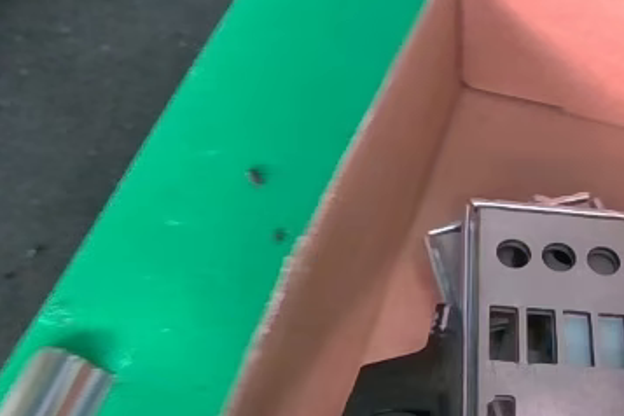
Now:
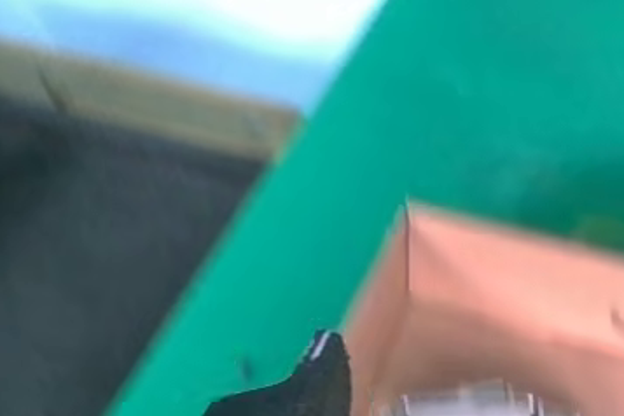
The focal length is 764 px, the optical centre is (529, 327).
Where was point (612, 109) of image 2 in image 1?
out of view
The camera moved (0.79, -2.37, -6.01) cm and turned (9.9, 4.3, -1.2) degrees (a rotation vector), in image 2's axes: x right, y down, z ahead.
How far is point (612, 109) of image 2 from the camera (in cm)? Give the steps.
In image 1: out of view, so can't triangulate
Depth ≈ 33.2 cm
